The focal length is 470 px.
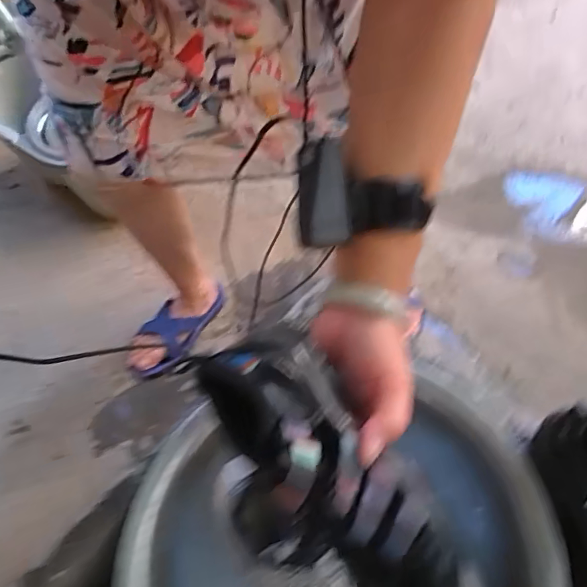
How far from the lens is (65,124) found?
586 mm

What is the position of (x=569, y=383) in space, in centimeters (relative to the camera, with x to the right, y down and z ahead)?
(60.2, 19.7, 95.5)

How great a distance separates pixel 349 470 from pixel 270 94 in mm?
502

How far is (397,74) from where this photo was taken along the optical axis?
0.994ft

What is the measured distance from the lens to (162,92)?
1.909ft

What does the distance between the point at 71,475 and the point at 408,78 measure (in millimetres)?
968

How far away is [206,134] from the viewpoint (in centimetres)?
61.1

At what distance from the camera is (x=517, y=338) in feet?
3.458

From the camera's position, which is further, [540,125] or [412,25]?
[540,125]

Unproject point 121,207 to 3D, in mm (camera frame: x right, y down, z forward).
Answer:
(-274, -135, 789)

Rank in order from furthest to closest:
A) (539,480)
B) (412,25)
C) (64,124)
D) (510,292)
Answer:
(510,292)
(64,124)
(539,480)
(412,25)

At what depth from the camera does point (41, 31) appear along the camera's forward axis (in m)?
0.535

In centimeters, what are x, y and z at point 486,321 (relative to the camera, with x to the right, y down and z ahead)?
(47.7, 7.1, 110.4)

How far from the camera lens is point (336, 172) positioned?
31.2 centimetres

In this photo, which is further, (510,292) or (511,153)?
(511,153)

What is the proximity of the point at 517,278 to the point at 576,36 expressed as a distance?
44.16 inches

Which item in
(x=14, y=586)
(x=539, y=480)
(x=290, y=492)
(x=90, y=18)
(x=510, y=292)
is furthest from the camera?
(x=510, y=292)

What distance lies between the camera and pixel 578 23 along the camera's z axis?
5.543 feet

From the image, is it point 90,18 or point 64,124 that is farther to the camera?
point 64,124

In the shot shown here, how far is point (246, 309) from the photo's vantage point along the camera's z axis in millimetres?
1090

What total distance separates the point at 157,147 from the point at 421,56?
16.19 inches

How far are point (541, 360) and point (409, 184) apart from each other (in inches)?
34.18

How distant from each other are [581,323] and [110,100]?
1042 mm
